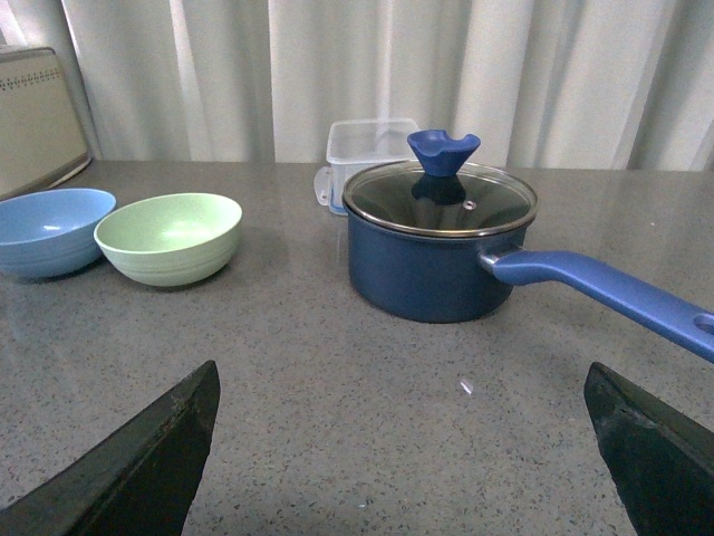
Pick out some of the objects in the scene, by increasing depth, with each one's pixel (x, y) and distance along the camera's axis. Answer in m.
1. blue saucepan: [437, 237]; 0.335 m
2. light green bowl: [180, 239]; 0.492 m
3. light blue bowl: [50, 232]; 0.509 m
4. white curtain: [592, 84]; 0.685 m
5. clear plastic container: [353, 146]; 0.740 m

